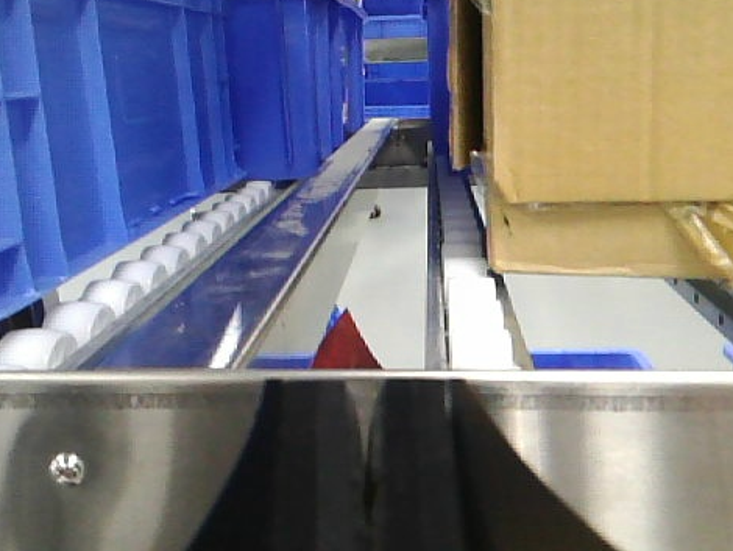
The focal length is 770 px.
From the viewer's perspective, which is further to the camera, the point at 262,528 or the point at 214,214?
the point at 214,214

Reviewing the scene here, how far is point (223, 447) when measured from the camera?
21.9 cm

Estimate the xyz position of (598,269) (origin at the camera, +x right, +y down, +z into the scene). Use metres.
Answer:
(0.104, -0.003, 0.351)

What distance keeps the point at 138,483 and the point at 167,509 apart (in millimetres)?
11

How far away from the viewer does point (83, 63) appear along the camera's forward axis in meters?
0.364

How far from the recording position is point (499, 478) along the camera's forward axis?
87 mm

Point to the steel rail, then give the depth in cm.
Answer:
[102,484], 21.6 cm

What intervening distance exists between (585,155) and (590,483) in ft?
0.533

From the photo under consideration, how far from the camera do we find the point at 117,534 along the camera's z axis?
0.703 ft

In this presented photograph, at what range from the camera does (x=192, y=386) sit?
21.5cm

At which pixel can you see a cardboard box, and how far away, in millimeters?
(662,49), 316 millimeters

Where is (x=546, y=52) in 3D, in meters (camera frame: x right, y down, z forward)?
(0.076, -0.094, 0.323)

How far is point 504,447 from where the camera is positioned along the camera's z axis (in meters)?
0.094

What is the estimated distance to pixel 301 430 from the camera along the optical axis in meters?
0.098

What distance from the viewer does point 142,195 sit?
43.8cm

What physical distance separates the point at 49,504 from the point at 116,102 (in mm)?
246

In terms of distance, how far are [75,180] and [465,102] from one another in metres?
0.190

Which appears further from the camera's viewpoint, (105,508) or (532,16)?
(532,16)

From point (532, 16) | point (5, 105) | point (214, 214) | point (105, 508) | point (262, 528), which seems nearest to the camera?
point (262, 528)
